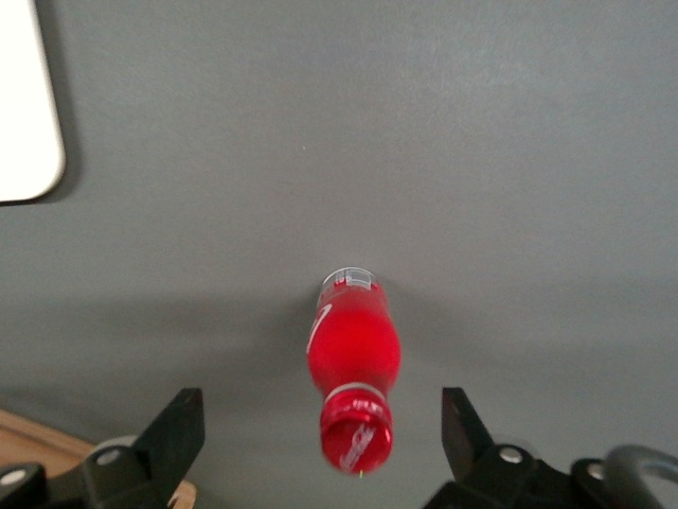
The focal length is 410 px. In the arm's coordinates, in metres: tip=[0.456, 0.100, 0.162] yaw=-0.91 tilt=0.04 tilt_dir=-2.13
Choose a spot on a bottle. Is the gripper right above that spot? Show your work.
Bottle: pixel (354, 345)
Going straight down, the gripper lands at: (322, 351)
Error right in the image ~ 0.015 m
Error up in the image ~ 0.003 m
Image right, in the arm's axes = (cos(yaw), sin(yaw)) = (cos(-0.91), sin(-0.91)) = (0.614, -0.790)
Image up, in the arm's axes = (-sin(yaw), cos(yaw)) = (0.790, 0.614)
Move = error right * image right + error up * image up = 0.015 * (0.614, -0.790) + 0.003 * (0.790, 0.614) = (0.012, -0.010) m
New position = tip + move = (0.456, 0.100) + (0.012, -0.010) = (0.468, 0.090) m
Distance to move = sqrt(0.012**2 + (-0.010)**2) = 0.016 m
Lined up (within 0.02 m)? 0.016 < 0.02, so yes
